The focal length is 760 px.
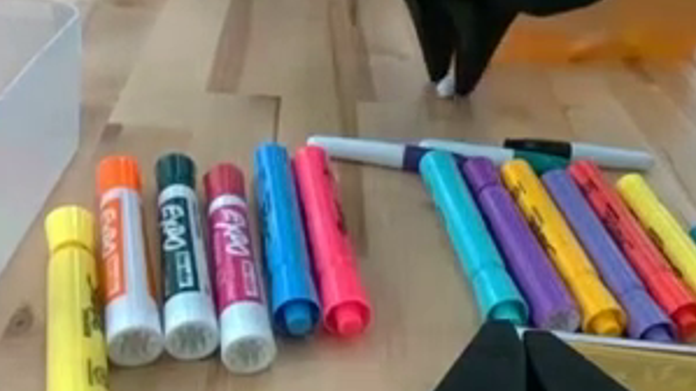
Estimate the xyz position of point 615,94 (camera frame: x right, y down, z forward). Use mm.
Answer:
(191, -72, 520)

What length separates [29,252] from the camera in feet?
1.08

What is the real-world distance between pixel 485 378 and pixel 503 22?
0.37 meters

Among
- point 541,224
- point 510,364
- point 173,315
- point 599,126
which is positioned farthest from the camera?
point 599,126

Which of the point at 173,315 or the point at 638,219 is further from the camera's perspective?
the point at 638,219

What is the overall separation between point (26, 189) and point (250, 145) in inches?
4.81

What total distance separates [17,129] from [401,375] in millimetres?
177

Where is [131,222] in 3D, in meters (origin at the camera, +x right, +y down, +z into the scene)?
(-0.086, 0.011, 0.322)

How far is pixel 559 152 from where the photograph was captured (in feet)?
1.33

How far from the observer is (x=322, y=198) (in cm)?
34.2

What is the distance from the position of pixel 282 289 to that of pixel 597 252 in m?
0.14

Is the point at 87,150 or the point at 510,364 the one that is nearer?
the point at 510,364

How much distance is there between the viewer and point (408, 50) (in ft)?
1.83

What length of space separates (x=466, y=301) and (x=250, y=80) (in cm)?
24.1

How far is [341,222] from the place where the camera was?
0.33 metres

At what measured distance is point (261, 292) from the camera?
0.29m

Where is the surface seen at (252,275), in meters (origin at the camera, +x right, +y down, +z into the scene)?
(-0.036, 0.031, 0.298)

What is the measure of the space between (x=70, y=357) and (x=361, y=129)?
0.23 m

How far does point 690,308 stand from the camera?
11.46 inches

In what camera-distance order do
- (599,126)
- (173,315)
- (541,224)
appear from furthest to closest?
(599,126) → (541,224) → (173,315)

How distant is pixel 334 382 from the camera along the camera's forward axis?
0.907ft

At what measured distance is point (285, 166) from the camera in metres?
0.36
